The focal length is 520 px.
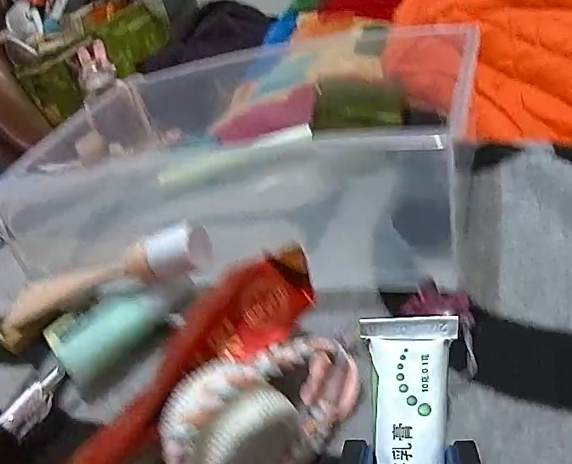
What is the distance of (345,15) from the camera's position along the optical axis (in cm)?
81.6

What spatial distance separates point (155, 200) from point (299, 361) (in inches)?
4.22

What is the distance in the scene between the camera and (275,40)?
881 millimetres

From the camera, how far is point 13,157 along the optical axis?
6.001 feet

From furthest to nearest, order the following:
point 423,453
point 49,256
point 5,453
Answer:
point 49,256, point 5,453, point 423,453

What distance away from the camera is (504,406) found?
0.514ft

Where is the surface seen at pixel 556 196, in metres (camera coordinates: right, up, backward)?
(0.129, 0.021, -0.230)

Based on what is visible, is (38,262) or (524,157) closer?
(524,157)

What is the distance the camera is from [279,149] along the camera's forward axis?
0.19 m

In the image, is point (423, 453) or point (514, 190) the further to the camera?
point (514, 190)

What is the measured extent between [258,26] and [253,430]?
109.6cm

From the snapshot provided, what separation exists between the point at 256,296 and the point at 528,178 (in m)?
0.16

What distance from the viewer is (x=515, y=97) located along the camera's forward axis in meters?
0.46

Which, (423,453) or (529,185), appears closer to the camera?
(423,453)

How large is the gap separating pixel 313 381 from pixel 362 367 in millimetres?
27

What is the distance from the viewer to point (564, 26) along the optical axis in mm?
470

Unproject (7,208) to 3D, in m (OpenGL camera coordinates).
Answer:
(-0.158, 0.020, -0.266)

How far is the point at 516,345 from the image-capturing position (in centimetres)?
17.6

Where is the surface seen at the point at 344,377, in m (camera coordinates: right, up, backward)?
(0.019, -0.049, -0.173)

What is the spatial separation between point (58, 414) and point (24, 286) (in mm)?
139

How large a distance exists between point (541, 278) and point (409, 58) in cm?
16.7

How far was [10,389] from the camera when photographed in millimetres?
245

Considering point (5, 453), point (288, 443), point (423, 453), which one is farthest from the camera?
point (5, 453)
